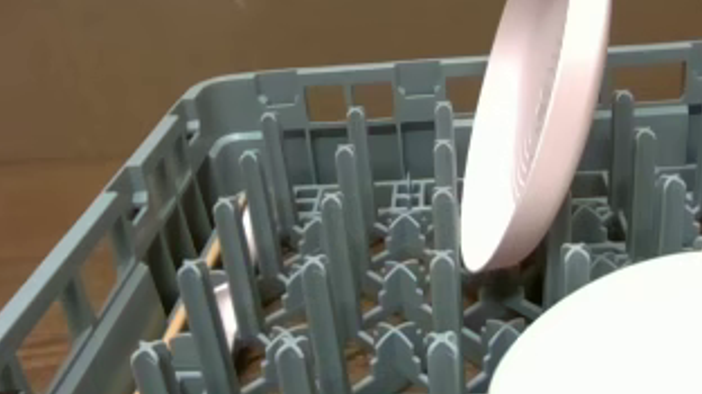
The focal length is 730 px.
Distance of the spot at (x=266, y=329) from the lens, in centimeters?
approx. 39.4 centimeters
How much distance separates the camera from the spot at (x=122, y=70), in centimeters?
approx. 63.2 centimeters
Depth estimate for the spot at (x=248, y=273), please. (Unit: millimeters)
approx. 373 millimeters
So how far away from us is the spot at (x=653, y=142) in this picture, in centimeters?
approx. 36.7 centimeters
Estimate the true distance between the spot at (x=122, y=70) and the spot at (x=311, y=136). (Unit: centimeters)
approx. 22.4 centimeters
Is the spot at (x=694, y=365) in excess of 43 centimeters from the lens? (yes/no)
no
